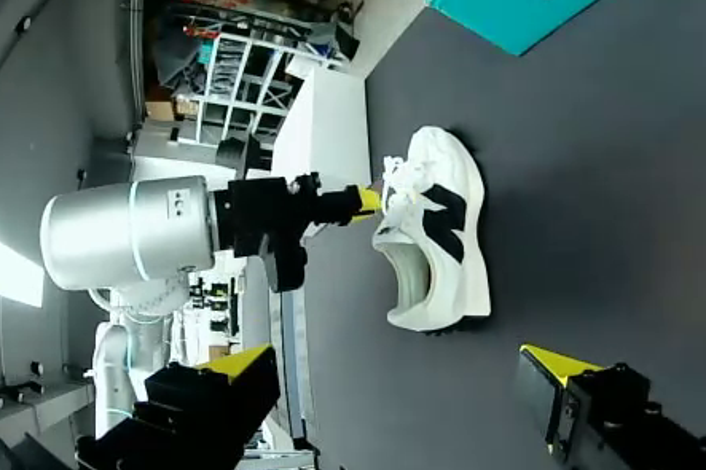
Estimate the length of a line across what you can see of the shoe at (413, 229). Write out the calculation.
Actual size ≈ 13.2 cm
Edges: (374, 232), (477, 226)
Apparent size = √((477 − 374)² + (232 − 226)²) = 103 px
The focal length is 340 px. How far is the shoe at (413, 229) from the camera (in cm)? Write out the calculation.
Distance from the camera = focal length × actual size / apparent size = 340 × 13.2 / 103 = 43.6 cm
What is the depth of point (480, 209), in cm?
42.4
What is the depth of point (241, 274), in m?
2.505
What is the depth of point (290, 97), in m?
4.270
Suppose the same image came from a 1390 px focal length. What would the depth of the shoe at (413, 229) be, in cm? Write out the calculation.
Distance from the camera = focal length × actual size / apparent size = 1390 × 13.2 / 103 = 178.1 cm
